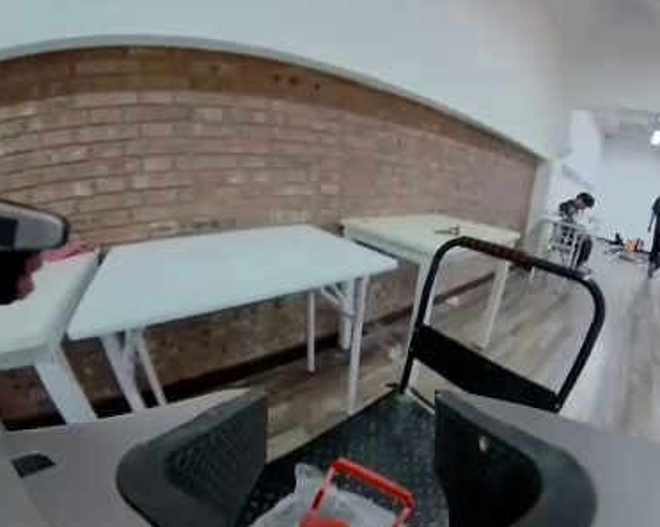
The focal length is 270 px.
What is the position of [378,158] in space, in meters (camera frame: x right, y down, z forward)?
(0.256, -0.558, 1.345)

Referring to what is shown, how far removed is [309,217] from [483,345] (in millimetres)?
1322

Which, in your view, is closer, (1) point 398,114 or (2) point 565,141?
(1) point 398,114

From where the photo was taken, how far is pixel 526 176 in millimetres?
2470

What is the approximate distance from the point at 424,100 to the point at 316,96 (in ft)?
2.06

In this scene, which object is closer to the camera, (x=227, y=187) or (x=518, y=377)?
(x=518, y=377)

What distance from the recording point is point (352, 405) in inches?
41.45

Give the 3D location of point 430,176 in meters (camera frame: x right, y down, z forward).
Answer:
(0.642, -0.563, 1.601)

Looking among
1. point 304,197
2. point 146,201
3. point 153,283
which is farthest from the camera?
point 304,197

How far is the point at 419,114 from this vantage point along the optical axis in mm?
1396

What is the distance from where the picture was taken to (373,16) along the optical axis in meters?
0.91

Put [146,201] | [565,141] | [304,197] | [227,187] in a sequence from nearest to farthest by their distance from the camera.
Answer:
[146,201] < [227,187] < [304,197] < [565,141]

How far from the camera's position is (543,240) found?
2815 millimetres

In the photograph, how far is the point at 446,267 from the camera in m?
2.01

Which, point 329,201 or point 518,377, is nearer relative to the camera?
point 518,377

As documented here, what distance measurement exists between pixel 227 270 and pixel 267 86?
779mm

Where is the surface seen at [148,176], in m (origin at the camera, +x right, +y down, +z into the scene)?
(-0.649, -0.307, 0.829)

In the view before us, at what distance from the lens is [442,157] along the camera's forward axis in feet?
5.28

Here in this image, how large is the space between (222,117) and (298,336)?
3.561 feet

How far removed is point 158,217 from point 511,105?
8.098 feet

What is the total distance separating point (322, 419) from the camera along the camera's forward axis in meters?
1.06

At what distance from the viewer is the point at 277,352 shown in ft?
4.42

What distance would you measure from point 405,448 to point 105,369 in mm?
1191
